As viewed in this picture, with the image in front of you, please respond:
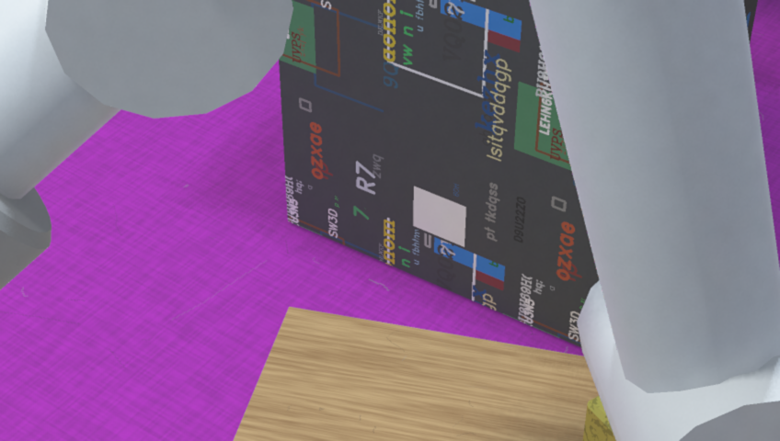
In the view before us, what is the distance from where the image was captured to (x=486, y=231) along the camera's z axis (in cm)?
65.2

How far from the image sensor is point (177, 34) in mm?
364

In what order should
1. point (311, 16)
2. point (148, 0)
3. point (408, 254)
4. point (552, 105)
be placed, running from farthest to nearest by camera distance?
point (408, 254)
point (311, 16)
point (552, 105)
point (148, 0)

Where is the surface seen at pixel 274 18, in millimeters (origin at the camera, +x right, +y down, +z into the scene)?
(-28, -49, 366)

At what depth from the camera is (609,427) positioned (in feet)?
1.900

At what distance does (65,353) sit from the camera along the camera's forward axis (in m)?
0.660

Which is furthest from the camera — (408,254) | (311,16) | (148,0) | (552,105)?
(408,254)

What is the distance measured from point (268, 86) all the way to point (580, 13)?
0.514m

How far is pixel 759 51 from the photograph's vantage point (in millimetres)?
837

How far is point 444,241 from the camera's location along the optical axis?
2.199ft

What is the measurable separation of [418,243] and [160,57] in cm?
32.5

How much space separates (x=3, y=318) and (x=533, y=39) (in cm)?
27.2

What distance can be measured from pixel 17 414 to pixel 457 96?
0.742 ft

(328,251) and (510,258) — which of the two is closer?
(510,258)

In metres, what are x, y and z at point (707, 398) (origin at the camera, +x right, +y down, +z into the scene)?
(0.080, 0.045, 0.381)

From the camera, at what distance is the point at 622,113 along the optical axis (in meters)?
0.324

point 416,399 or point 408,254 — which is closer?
point 416,399

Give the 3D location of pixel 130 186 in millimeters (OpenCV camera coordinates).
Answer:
(-128, -17, 747)

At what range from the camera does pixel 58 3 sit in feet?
1.158

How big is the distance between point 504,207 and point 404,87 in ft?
0.215

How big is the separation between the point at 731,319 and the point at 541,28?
0.094m

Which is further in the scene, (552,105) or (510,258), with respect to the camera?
(510,258)

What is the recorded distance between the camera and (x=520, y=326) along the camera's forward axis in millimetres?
673
